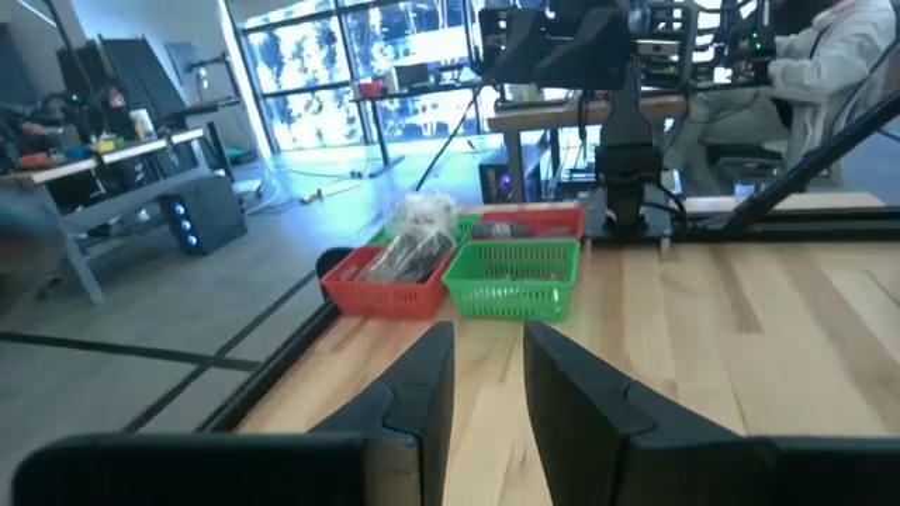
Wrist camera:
how far left-right is the green basket at <501, 294> relative to the hand
(Unit: centimetres) No need to be exact. 4 cm to the right
Tell me whether the jaws would still fall short of the green basket at <501, 294> once pushed 70 cm along their axis. No
